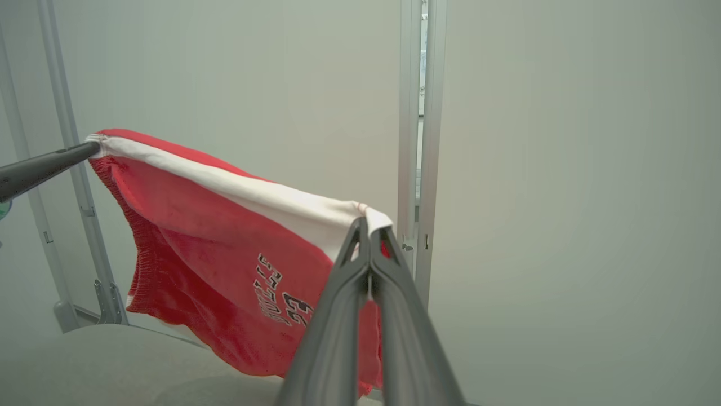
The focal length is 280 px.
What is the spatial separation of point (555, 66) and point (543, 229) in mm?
275

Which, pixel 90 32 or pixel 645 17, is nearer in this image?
pixel 645 17

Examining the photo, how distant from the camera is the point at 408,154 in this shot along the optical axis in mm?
537

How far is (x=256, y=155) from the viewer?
630 mm

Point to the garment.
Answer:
(214, 236)

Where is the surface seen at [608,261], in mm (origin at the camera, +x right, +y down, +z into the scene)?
(439, 105, 471)

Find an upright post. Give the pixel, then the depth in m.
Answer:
(434,113), 0.507 m

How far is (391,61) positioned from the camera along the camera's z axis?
503mm

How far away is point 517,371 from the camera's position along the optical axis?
566 mm

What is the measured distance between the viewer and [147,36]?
63.9cm

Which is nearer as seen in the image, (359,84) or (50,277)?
(359,84)

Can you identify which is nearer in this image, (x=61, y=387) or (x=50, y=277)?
(x=61, y=387)

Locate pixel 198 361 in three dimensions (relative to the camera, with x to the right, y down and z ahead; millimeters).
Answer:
(-230, 228, 390)

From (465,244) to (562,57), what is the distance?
35.5 centimetres

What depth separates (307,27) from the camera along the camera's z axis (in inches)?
20.95

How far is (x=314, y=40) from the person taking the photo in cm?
53.3

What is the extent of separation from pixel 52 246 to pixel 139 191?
34.40 inches

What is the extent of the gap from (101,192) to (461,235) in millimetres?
1000

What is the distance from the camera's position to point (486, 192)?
0.513m
